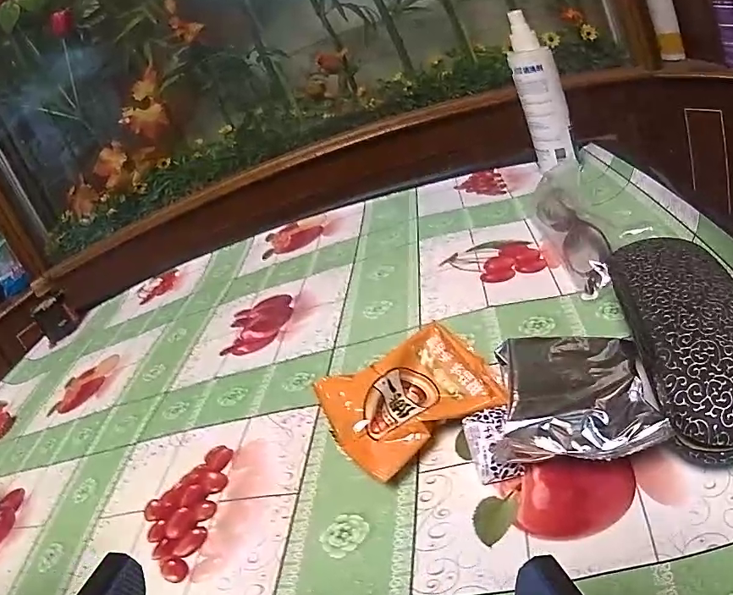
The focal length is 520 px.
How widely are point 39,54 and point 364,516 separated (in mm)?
1532

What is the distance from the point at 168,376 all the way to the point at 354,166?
931 millimetres

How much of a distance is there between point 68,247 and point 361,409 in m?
1.49

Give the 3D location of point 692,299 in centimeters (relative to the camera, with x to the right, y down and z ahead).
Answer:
(14.6, -0.7, 20.3)

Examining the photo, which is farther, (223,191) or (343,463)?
(223,191)

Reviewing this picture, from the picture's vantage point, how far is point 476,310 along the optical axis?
33.2 cm

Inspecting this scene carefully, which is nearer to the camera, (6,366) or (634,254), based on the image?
(634,254)

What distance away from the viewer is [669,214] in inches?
12.95

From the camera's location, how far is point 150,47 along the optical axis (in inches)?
45.76

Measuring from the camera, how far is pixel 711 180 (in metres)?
1.11

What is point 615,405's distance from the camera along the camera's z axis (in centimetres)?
19.3

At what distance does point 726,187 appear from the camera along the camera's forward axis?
42.88 inches

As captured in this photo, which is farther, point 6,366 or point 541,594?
point 6,366

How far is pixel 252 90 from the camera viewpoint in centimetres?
125.5

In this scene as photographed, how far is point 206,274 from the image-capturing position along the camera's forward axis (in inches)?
23.74

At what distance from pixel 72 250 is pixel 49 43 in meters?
0.65

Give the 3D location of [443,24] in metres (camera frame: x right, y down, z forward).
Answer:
(0.200, -0.697, 1.178)
